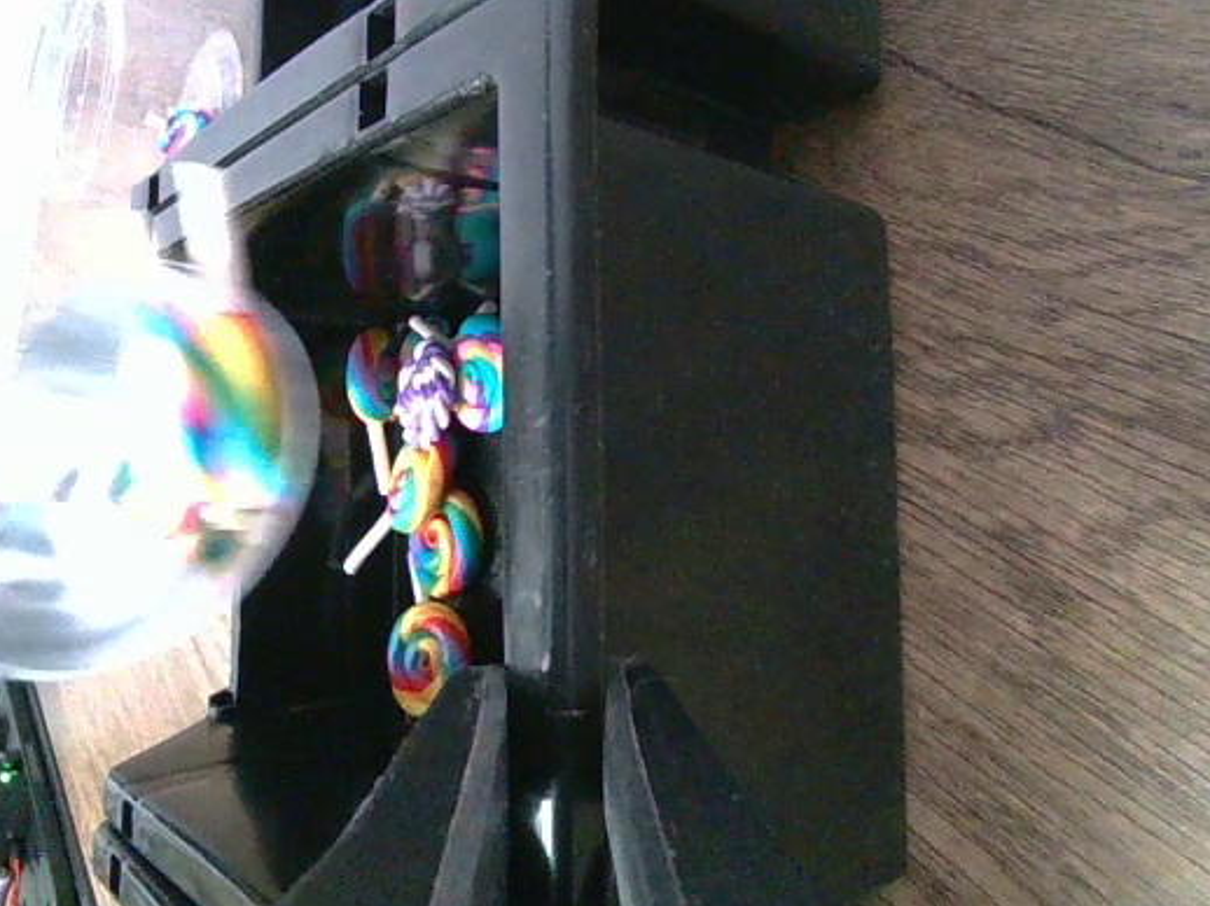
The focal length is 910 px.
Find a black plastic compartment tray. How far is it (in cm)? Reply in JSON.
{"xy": [694, 505], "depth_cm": 10.5}
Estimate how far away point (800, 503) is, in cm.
12.0
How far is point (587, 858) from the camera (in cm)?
8.3
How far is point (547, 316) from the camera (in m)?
0.088
